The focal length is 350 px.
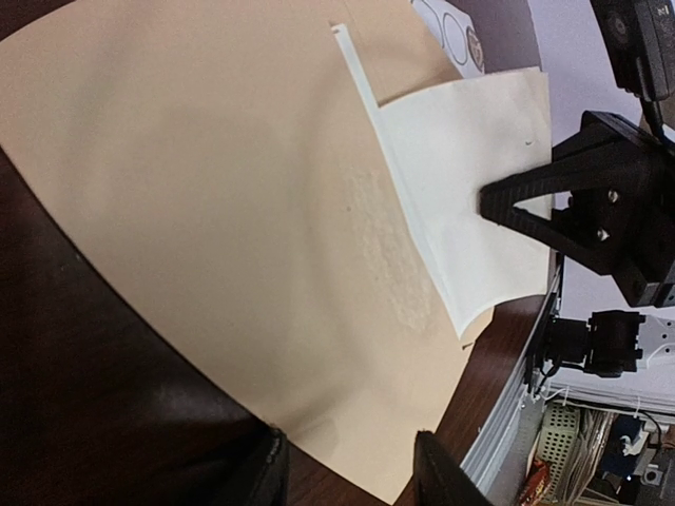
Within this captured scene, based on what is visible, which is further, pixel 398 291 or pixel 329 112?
pixel 398 291

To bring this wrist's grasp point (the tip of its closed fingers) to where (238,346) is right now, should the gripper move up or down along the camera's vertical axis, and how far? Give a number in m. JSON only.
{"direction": "up", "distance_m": 0.033}

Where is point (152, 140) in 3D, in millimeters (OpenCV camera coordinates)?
(-39, -25, 61)

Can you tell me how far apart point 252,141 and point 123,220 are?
0.118ft

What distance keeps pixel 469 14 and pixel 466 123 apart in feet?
0.465

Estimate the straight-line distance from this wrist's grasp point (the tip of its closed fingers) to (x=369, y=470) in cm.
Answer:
5.1

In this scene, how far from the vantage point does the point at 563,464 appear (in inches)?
23.47

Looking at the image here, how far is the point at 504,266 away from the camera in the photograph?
177mm

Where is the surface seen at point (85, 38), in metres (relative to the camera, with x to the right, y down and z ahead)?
(-0.050, -0.044, 0.046)

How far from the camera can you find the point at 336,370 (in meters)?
0.110

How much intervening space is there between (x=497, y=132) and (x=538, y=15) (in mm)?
569

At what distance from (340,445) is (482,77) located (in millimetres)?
148

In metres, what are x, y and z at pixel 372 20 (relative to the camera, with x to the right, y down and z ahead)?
(0.010, -0.091, 0.112)

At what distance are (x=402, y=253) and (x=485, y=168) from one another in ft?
0.185

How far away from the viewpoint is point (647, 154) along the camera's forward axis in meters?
0.109

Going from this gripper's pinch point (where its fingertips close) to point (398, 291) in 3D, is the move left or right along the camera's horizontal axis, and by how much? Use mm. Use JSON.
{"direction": "right", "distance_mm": 18}

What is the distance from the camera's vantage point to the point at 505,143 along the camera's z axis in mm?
136

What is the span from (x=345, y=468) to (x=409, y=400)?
4.5 cm

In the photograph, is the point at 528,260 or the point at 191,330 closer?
the point at 191,330

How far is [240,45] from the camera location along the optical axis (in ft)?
0.241

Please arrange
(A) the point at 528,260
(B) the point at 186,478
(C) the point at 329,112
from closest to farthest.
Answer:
1. (B) the point at 186,478
2. (C) the point at 329,112
3. (A) the point at 528,260

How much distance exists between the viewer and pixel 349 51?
104 mm

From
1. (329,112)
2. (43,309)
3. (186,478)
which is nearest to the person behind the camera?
(43,309)

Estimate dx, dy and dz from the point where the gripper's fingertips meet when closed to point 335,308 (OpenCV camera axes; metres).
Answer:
(-0.004, -0.039, 0.014)

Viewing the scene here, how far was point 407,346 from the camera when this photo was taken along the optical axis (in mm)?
142

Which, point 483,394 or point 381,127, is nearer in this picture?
point 381,127

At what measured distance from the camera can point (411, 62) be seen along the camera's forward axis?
0.133 metres
